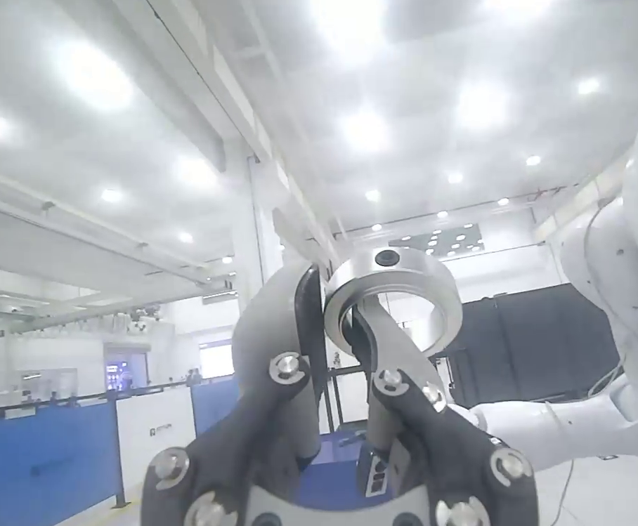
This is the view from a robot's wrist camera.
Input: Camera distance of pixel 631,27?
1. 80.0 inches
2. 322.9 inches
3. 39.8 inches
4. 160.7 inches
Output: 4. 160.7 inches
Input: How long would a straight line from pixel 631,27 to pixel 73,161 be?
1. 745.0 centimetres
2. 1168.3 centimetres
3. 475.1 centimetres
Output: 1. 745.0 centimetres
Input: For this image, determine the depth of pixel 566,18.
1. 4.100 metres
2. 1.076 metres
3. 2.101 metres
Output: 1. 4.100 metres
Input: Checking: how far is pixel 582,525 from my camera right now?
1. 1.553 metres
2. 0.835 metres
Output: 1. 1.553 metres
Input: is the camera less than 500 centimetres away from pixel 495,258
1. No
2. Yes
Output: 1. No
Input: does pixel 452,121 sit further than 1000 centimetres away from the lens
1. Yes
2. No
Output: 2. No
